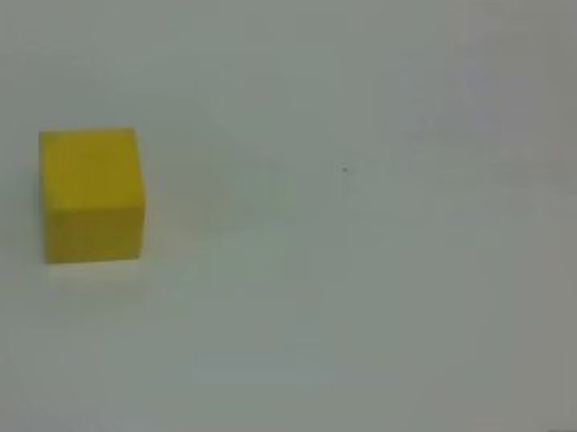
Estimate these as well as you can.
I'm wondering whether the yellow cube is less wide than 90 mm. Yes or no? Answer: yes
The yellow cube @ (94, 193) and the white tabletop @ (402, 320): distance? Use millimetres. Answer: 135 mm
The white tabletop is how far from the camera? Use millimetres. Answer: 396 mm
